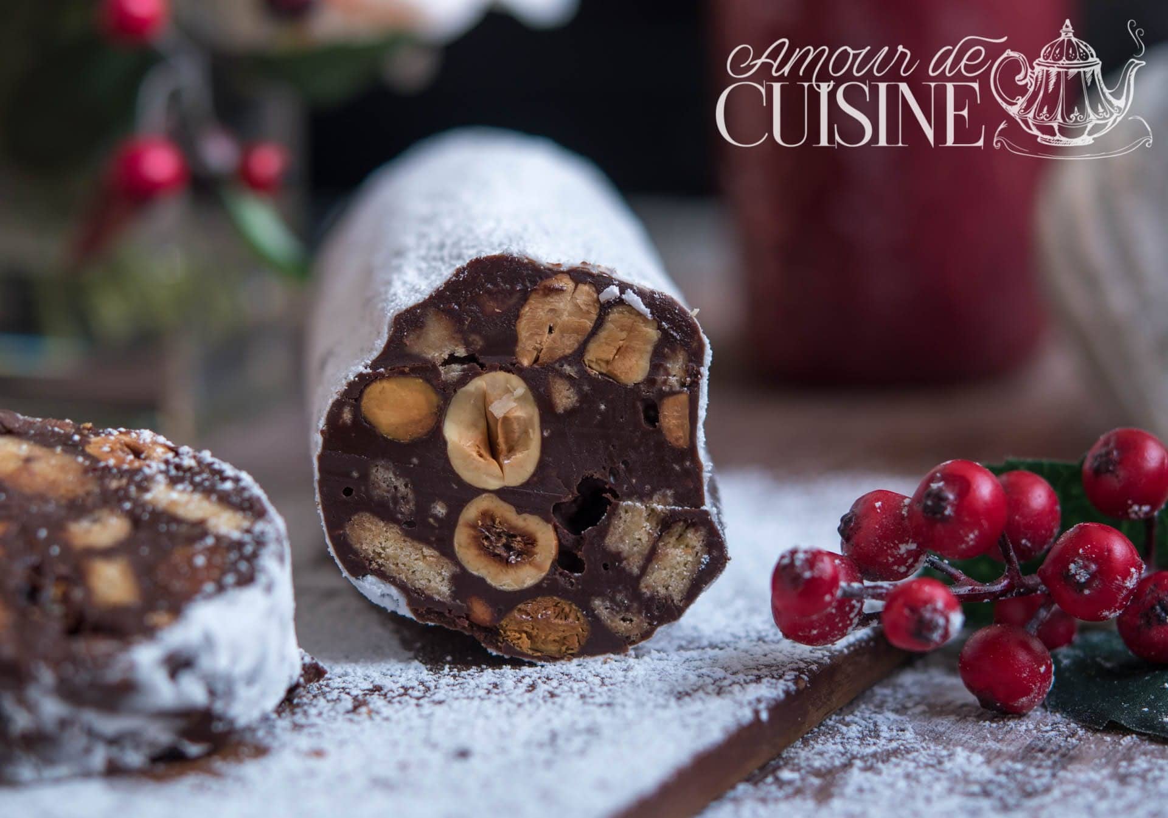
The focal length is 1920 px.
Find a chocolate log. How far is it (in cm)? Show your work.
Pixel: (510, 405)
Edges: (435, 139), (580, 652)
Size in pixels = √((580 − 435)² + (652 − 139)²) = 533 px
Actual size ≈ 6.6 cm
Distance = focal length × actual size ÷ size in pixels = 1920 × 6.6 ÷ 533 = 23.8 cm
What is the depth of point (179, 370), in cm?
35.1
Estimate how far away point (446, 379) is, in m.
0.23
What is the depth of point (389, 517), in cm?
23.8
